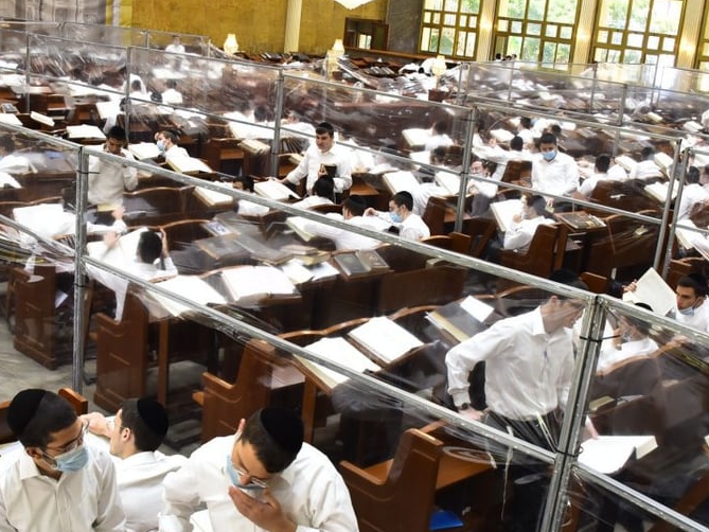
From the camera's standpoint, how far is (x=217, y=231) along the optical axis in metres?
5.26

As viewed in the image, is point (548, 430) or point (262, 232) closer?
point (548, 430)

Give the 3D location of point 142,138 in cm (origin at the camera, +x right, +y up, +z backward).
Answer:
(-262, 158, -1306)

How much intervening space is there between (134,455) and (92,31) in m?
19.1

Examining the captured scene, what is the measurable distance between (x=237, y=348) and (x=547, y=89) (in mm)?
13121

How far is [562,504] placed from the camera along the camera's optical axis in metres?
3.46

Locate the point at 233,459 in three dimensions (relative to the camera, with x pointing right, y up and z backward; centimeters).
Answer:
(-32, -51, -277)

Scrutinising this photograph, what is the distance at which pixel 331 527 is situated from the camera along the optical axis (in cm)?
279

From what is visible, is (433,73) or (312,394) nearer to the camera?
(312,394)

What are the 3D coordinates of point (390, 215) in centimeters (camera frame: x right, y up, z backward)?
(28, 40, -860)

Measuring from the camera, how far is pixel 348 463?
4.23m

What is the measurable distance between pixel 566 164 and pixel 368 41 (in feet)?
59.8

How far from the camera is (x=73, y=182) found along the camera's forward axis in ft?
18.4

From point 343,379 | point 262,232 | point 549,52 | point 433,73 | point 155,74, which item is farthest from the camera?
point 549,52

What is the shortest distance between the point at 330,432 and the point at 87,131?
8287 millimetres

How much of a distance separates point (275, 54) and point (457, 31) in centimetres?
476

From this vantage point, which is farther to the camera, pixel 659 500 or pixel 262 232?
pixel 262 232

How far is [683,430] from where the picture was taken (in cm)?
327

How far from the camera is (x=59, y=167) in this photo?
5.68 m

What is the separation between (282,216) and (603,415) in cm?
203

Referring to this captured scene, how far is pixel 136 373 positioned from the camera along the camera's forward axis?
17.8 ft

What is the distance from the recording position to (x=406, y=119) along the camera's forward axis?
11578 millimetres

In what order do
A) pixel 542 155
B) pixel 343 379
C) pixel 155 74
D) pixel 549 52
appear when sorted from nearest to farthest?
pixel 343 379
pixel 542 155
pixel 155 74
pixel 549 52
